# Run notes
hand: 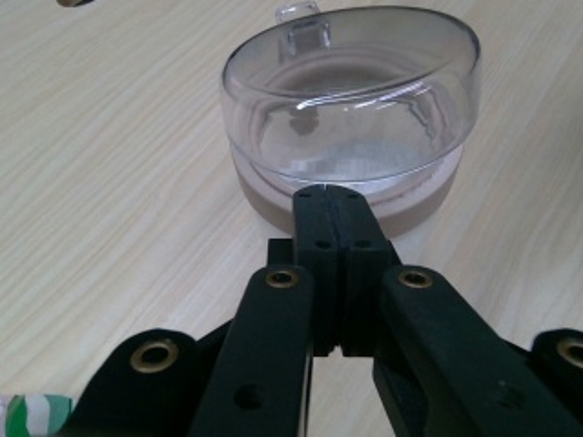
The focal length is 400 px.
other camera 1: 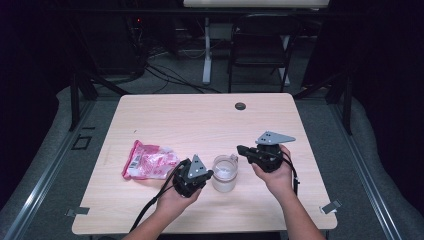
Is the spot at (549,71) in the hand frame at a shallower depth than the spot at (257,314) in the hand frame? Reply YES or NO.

NO.

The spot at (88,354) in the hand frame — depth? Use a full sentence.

The depth at the spot at (88,354) in the hand frame is 19.9 cm.

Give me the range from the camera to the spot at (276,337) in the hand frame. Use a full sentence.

Looking through the camera, the spot at (276,337) in the hand frame is about 6.0 cm away.

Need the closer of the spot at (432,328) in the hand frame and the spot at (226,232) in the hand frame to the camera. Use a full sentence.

Of the spot at (226,232) in the hand frame and the spot at (432,328) in the hand frame, the one nearer the lens is the spot at (432,328) in the hand frame.

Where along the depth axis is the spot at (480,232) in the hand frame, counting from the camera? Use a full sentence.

The camera is separated from the spot at (480,232) in the hand frame by 21.0 cm.

